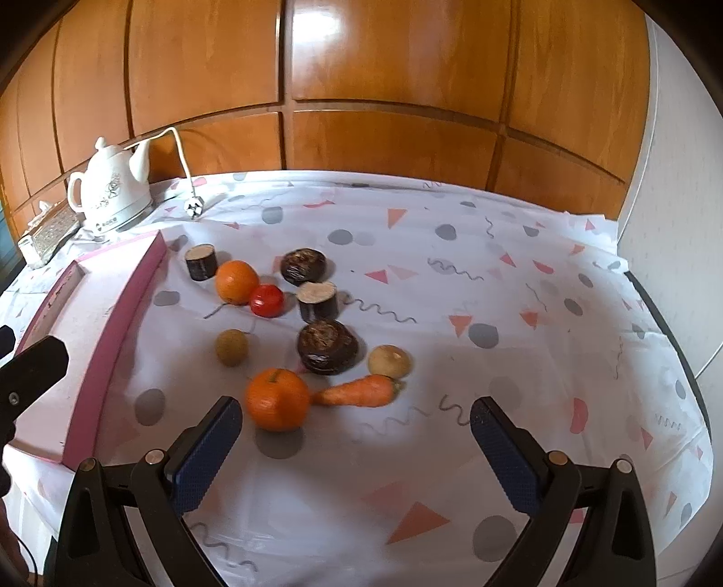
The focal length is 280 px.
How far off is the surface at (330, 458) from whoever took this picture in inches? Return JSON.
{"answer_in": 5.9}
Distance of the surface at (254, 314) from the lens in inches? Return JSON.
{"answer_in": 9.0}
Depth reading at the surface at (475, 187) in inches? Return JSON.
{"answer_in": 17.7}
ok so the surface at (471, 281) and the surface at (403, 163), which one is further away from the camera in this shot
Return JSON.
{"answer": "surface at (403, 163)"}
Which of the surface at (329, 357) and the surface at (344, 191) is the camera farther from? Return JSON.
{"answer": "surface at (344, 191)"}
